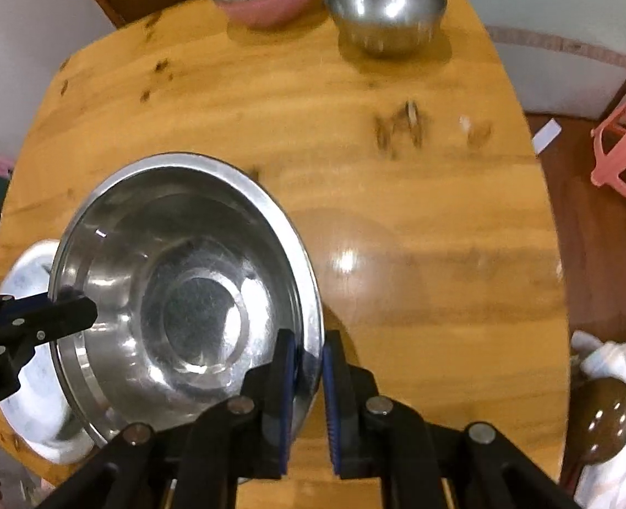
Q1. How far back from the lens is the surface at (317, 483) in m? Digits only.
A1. 0.193

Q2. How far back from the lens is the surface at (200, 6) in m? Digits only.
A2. 0.365

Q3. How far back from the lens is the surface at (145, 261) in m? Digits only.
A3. 0.172

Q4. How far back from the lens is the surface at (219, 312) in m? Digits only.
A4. 0.170

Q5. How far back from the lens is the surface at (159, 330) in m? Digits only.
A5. 0.171

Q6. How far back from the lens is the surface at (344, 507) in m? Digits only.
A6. 0.185

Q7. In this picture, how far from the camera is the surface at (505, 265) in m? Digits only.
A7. 0.210

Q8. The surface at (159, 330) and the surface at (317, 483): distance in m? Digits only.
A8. 0.147

